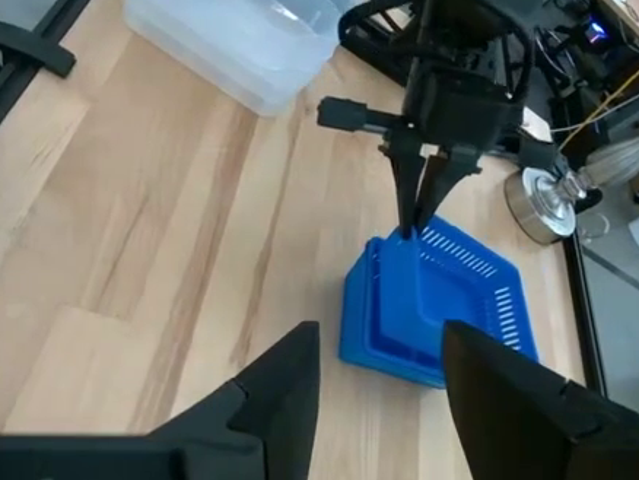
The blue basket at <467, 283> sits 41.2 cm from the gripper's fingertips.
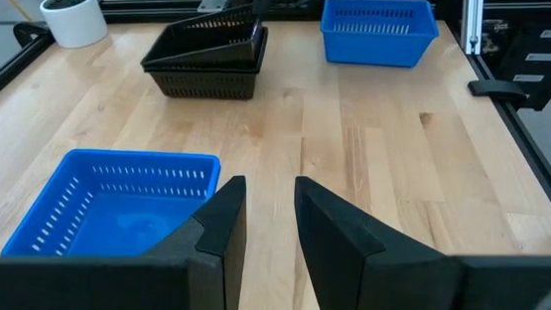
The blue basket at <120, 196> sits 27.3 cm from the gripper's fingertips.
